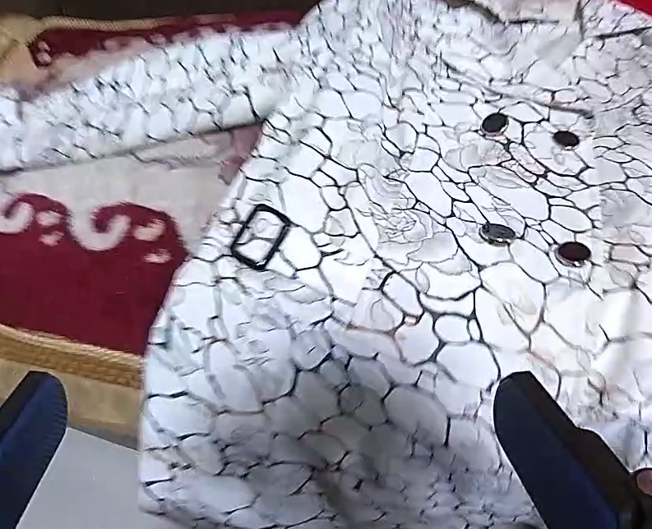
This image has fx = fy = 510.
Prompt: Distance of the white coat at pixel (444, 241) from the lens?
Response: 31.5 centimeters

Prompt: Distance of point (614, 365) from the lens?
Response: 27.1 centimeters

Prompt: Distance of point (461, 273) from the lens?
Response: 30.2 centimeters

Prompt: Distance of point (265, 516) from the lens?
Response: 34.6 centimeters

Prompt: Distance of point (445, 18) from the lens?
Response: 47.4 centimeters

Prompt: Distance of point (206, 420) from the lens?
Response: 31.4 centimeters

